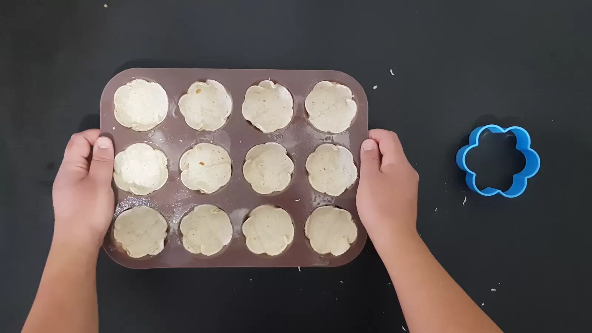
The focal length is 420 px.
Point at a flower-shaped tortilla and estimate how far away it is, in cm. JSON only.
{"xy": [140, 169], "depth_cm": 50.4}
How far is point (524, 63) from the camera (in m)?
0.579
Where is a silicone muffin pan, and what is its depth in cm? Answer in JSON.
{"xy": [238, 148], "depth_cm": 51.3}
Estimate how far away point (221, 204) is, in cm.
51.3
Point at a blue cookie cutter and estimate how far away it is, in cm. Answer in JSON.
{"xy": [517, 177], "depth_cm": 56.2}
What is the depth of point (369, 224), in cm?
50.1
